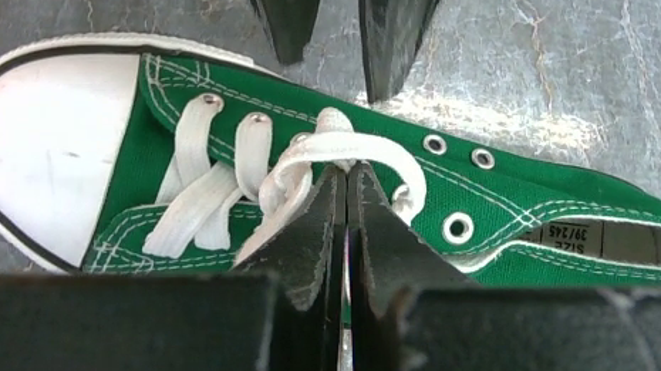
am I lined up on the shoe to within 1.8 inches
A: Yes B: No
B
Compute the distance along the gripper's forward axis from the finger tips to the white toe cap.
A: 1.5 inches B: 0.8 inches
B
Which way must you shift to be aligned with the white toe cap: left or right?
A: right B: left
B
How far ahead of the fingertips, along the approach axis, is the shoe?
0.7 inches.
